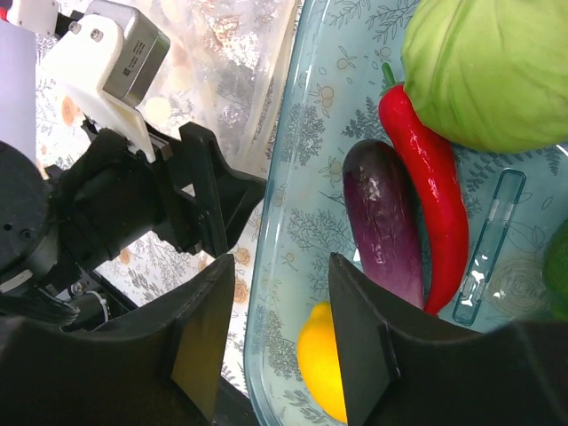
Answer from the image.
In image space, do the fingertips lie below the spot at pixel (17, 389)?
No.
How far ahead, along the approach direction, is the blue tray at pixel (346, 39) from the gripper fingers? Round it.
19 centimetres or so.
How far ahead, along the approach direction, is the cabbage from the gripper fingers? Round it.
6 centimetres or so.
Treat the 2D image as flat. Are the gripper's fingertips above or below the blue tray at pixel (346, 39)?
In the 2D image, the gripper's fingertips are below the blue tray at pixel (346, 39).
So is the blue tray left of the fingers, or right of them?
Looks like right.
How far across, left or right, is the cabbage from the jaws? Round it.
It's 8 centimetres right.
